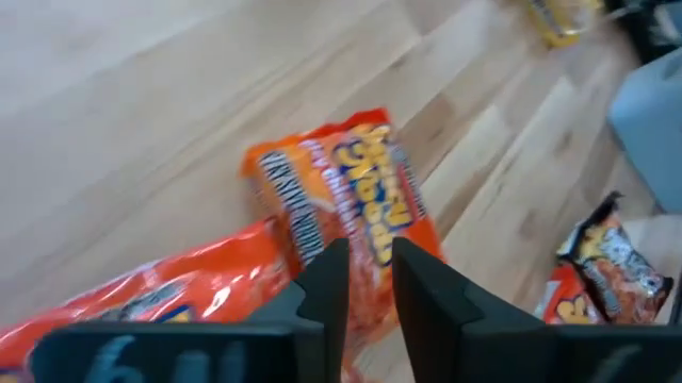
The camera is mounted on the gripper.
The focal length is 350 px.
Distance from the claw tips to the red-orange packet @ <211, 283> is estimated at 7.7 centimetres.
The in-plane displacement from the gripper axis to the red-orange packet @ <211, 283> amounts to 6.6 centimetres to the left and 3.0 centimetres down.
